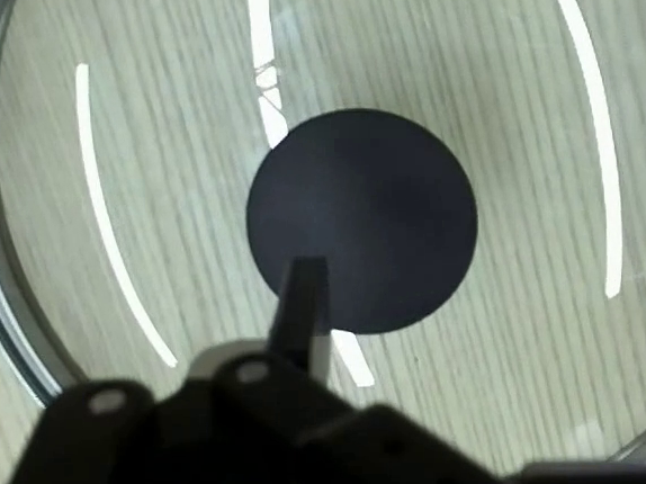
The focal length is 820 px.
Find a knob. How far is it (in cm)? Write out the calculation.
Location: (361, 220)
Edge pixels: (265, 155), (462, 282)
Apparent span = √((462 - 265)² + (282 - 155)²) = 234 px
True span ≈ 5.8 cm
Distance = focal length × true span / apparent span = 820 × 5.8 / 234 = 20.3 cm
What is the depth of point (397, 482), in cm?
8.6
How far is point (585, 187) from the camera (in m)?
0.27
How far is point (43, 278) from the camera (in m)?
0.28
